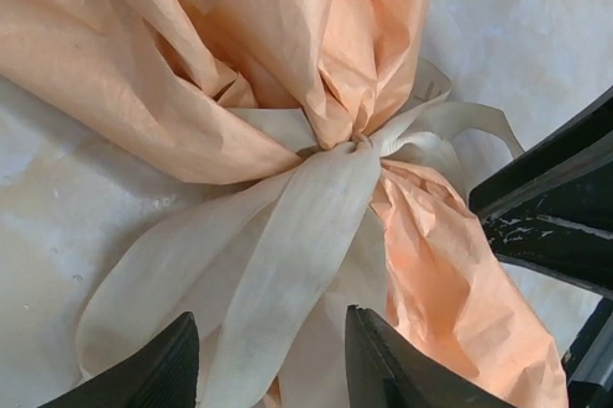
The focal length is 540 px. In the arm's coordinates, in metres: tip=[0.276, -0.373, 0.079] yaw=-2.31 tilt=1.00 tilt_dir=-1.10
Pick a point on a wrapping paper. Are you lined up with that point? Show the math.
Wrapping paper: at (198, 50)
Where the gripper would land if lowered vertically: (253, 318)
Error right in the picture ≈ -0.025 m
Error up in the picture ≈ 0.072 m
Picture right, in the arm's axes = (cos(yaw), sin(yaw)) = (cos(-2.31), sin(-2.31)) = (-0.674, -0.739)
Picture up, in the arm's axes = (-sin(yaw), cos(yaw)) = (0.739, -0.674)
Move = error right × picture right + error up × picture up = -0.025 × (-0.674, -0.739) + 0.072 × (0.739, -0.674) = (0.070, -0.030) m
Goal = tip + move = (0.276, -0.373) + (0.070, -0.030) = (0.346, -0.403) m
Length of the move = √(0.070² + (-0.030)²) = 0.076 m
Lined up (within 0.02 m)? 0.076 ≥ 0.02, so no
